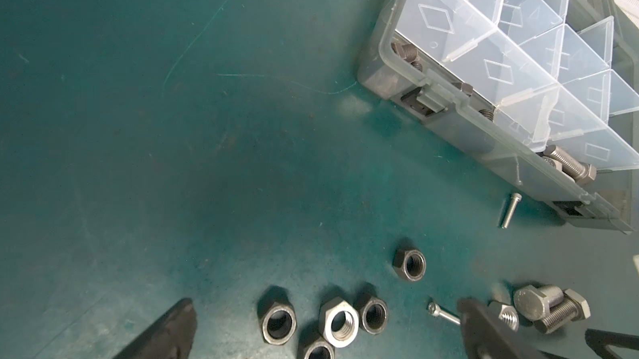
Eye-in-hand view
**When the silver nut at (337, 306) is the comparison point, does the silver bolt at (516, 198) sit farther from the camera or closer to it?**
Farther

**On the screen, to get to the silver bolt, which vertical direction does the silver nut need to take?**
Up

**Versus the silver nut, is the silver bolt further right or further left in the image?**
Right

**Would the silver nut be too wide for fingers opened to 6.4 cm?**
No

